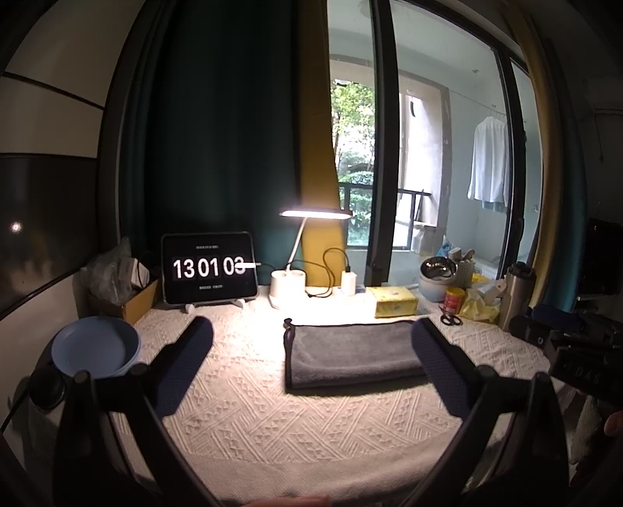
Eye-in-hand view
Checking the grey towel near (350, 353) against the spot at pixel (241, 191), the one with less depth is the grey towel near (350, 353).
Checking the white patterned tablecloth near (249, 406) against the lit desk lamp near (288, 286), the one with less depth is the white patterned tablecloth.
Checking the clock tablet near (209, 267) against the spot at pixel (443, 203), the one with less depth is the clock tablet near (209, 267).
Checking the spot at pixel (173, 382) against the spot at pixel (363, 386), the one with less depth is the spot at pixel (173, 382).
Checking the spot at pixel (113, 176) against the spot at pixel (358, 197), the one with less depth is the spot at pixel (113, 176).
